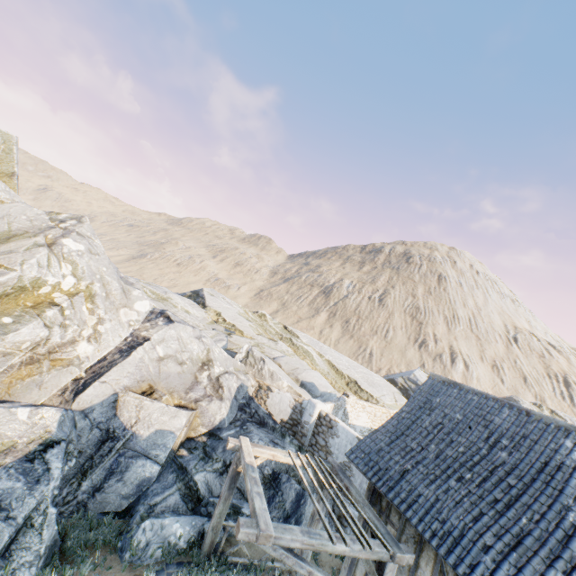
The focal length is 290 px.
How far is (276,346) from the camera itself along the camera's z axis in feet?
74.5

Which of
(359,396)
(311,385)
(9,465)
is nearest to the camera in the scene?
(9,465)

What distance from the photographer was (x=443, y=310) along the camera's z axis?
226ft

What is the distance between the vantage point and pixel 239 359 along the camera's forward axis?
623 inches

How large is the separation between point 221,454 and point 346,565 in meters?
4.76

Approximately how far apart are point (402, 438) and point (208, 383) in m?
8.01

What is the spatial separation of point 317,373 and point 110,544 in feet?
45.3

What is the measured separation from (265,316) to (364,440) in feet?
60.9

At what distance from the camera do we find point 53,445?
6.80 meters

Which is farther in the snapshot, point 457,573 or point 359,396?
point 359,396

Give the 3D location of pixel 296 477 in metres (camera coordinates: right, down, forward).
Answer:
(0.32, 7.01, 10.66)

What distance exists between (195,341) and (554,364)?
77203 millimetres

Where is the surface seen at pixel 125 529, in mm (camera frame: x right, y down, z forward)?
(-4041, 6011, 7164)

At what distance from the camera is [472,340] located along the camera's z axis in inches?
2447

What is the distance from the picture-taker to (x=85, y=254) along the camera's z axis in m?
11.1

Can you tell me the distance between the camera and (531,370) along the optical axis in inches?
2265

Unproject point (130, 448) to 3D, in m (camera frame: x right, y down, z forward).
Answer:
(-4.94, 5.06, 9.06)

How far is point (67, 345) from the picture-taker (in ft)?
30.8

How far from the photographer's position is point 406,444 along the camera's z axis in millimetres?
7785

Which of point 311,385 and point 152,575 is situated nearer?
point 152,575

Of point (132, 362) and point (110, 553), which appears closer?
point (110, 553)

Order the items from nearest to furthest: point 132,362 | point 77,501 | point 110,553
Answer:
1. point 110,553
2. point 77,501
3. point 132,362

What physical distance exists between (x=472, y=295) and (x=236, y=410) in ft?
272
